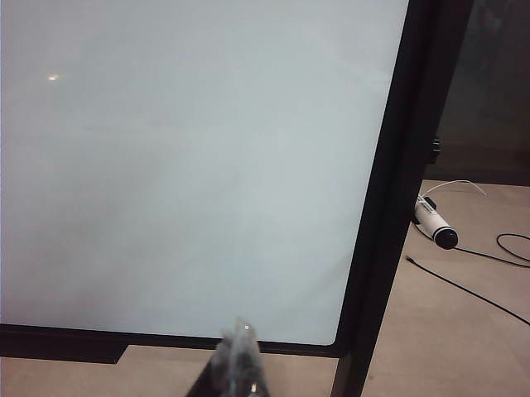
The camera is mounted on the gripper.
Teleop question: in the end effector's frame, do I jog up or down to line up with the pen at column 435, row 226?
down
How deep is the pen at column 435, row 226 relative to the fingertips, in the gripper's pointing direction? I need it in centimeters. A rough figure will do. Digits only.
16
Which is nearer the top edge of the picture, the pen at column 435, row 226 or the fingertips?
the pen at column 435, row 226
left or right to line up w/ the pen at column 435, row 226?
right
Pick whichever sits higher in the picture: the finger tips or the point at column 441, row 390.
the finger tips
